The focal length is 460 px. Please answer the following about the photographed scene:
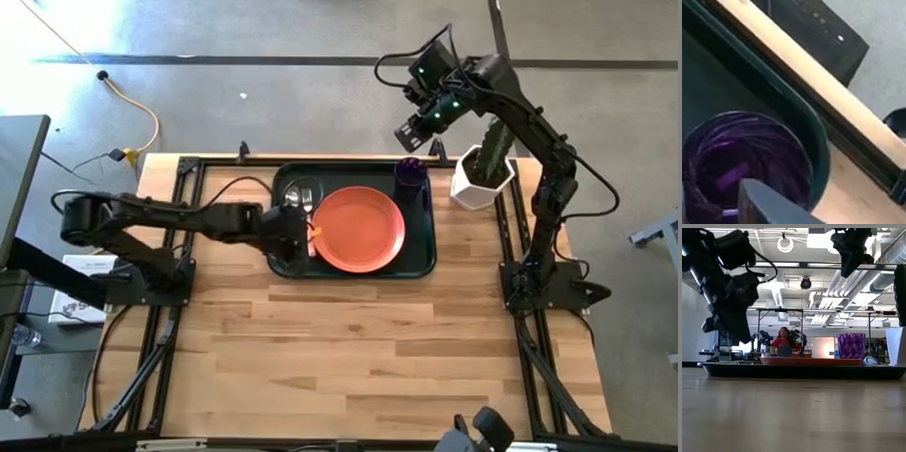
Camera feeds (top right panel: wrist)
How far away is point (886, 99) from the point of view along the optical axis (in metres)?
1.362

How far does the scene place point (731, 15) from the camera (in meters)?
0.403

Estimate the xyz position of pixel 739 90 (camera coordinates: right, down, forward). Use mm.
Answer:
(-48, -19, 412)

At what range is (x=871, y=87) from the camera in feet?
4.447

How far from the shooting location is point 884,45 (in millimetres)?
1378

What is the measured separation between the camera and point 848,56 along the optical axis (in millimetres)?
821

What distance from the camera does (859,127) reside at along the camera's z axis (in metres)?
0.422

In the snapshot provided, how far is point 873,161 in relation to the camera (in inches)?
16.72

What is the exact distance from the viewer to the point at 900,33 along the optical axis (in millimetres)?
1393

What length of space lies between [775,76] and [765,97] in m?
0.022

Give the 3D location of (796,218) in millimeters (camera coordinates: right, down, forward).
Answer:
(0, 19, 85)

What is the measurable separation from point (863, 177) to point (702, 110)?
0.152 m

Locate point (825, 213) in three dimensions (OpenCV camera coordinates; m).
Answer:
(0.025, 0.088, 0.420)

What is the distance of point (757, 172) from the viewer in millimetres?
345

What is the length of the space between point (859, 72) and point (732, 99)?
0.973 m
